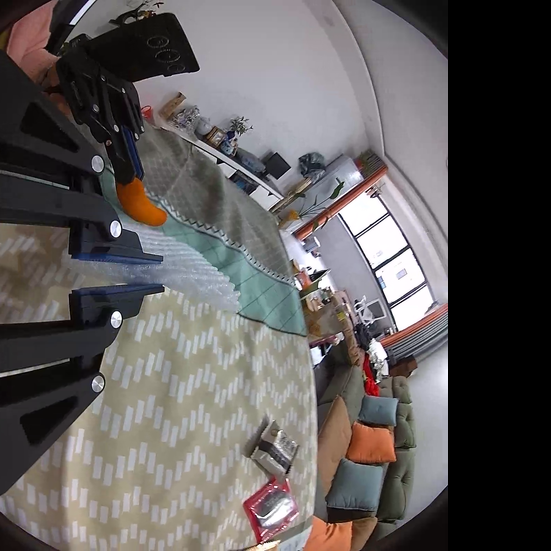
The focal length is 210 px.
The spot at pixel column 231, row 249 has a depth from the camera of 24.7 centimeters.
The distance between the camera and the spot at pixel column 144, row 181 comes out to 21.0 centimeters.
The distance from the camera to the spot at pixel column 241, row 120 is 173.4 centimeters.
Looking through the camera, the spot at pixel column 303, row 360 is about 22.5 centimeters away.
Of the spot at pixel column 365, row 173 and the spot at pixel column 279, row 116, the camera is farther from the spot at pixel column 365, row 173.
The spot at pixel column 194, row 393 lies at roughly 13.2 centimeters from the camera.
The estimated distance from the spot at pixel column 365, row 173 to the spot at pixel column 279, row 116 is 184.9 centimeters.
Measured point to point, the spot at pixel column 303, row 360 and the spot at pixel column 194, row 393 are 15.8 centimeters apart.
